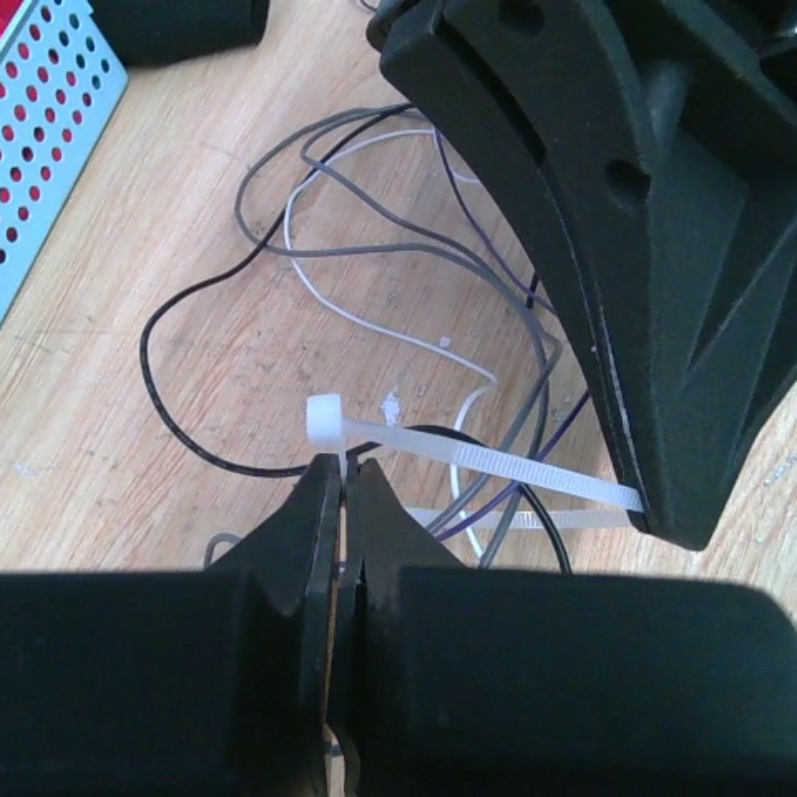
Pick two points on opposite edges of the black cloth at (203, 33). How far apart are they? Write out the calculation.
Real span ≈ 10.4 cm
Opposite edges: (103, 33), (263, 33)
Span in pixels = 263 - 103 = 160 px
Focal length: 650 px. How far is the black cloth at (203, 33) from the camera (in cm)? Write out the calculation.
Distance from the camera = focal length · real span / span in pixels = 650 · 10.4 / 160 = 42.2 cm
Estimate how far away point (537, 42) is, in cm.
10.1
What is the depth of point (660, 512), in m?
0.135
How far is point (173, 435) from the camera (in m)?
0.292
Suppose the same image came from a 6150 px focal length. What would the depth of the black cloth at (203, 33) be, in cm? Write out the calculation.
Distance from the camera = focal length · real span / span in pixels = 6150 · 10.4 / 160 = 399.8 cm
